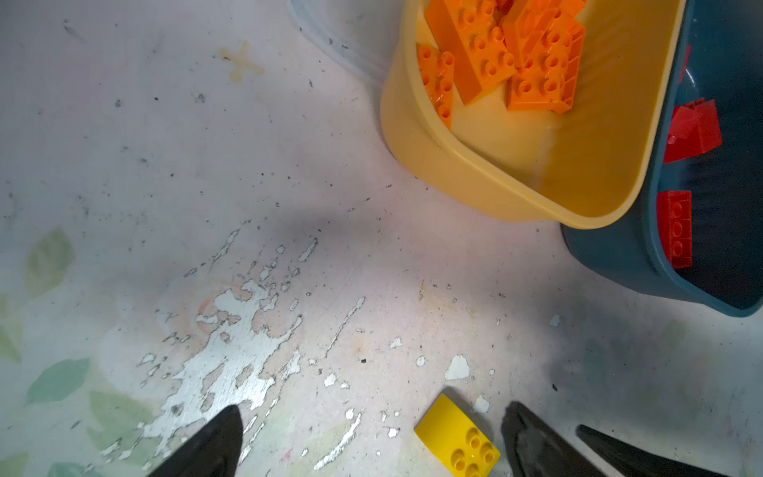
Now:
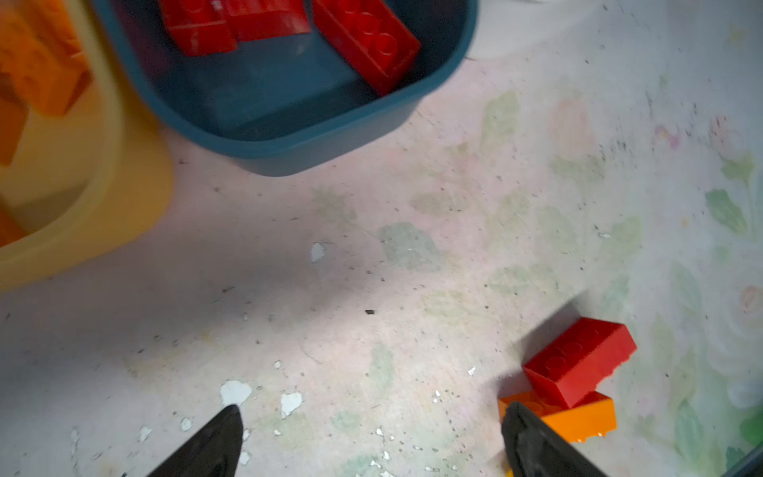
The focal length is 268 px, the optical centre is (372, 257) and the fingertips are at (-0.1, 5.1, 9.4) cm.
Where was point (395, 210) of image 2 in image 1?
[602, 336]
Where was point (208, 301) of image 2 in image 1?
[488, 292]
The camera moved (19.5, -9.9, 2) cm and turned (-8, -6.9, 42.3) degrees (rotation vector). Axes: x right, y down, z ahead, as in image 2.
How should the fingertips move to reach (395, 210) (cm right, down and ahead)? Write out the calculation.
In image 1: (602, 336)
Lens distortion: small
Without the rotation = (602, 336) rotated by (8, 6.9, -42.3) degrees = (645, 97)
Parallax in x = 645 − 395 = 250 px
Pixels from centre = 645 − 372 = 273 px
Depth = (focal length × move right − pixels from centre × move ahead) ÷ parallax = (268 × 19.5 − 273 × 2) ÷ 250 = (5226 − 546) ÷ 250 = 4680 ÷ 250 = 18.7 cm
Right of the camera ≈ 1.6 cm
Down from the camera ≈ -3.1 cm
Offset = (right, down, depth) − fingertips = (1.6, -3.1, 18.7) − (-0.1, 5.1, 9.4) = (1.7, -8.2, 9.3) cm
Between the fingers? no
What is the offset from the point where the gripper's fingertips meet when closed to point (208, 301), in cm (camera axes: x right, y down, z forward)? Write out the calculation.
In image 1: (488, 292)
Lens distortion: small
Without the rotation = (488, 292) rotated by (8, 6.9, -42.3) degrees = (507, 153)
Parallax in x = 507 − 208 = 299 px
Pixels from centre = 507 − 372 = 135 px
Depth = (focal length × move right − pixels from centre × move ahead) ÷ parallax = (268 × 19.5 − 135 × 2) ÷ 299 = (5226 − 270) ÷ 299 = 4956 ÷ 299 = 16.6 cm
Right of the camera ≈ -10.2 cm
Down from the camera ≈ 2.5 cm
Offset = (right, down, depth) − fingertips = (-10.2, 2.5, 16.6) − (-0.1, 5.1, 9.4) = (-10.1, -2.6, 7.2) cm
Between the fingers? no
